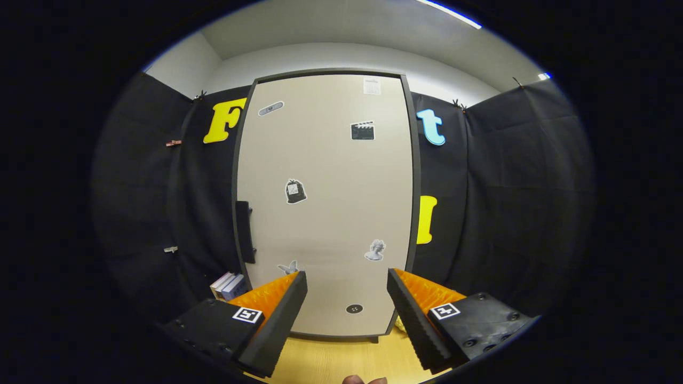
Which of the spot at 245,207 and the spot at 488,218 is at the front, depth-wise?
spot at 245,207
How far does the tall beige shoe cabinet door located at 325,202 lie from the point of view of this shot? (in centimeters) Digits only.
31.7
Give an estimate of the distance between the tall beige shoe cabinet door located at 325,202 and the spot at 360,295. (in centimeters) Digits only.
24.7
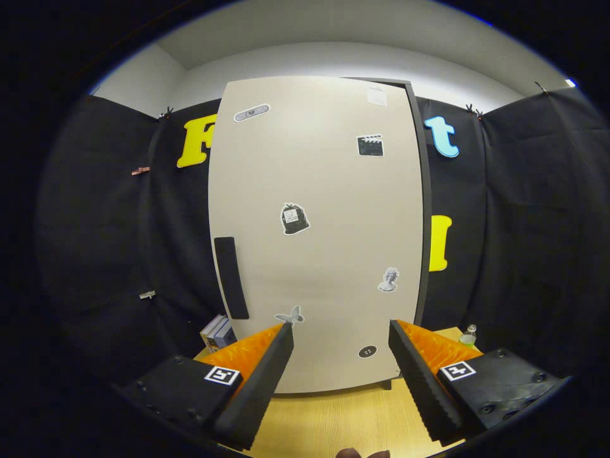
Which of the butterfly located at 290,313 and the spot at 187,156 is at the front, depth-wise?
butterfly located at 290,313
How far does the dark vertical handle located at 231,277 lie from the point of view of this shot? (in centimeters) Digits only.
30.5
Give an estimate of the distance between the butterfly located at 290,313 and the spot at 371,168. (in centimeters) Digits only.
31.0
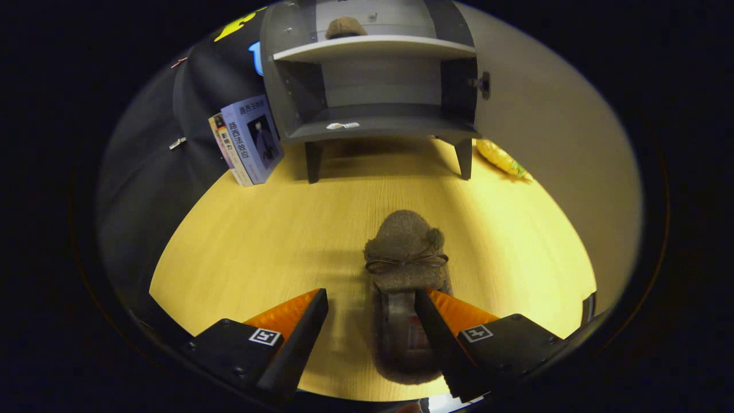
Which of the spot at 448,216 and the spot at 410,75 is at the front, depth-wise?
spot at 448,216
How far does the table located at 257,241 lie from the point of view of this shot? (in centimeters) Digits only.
29.1
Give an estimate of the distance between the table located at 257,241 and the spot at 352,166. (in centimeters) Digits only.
28.4
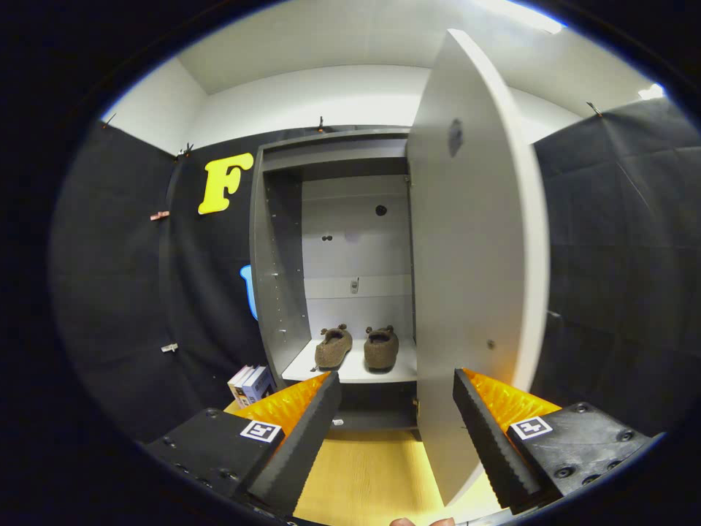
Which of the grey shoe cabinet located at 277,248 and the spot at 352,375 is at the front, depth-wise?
spot at 352,375
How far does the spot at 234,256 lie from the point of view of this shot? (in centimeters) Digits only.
91.9
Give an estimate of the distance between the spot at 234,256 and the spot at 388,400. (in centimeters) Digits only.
84.2
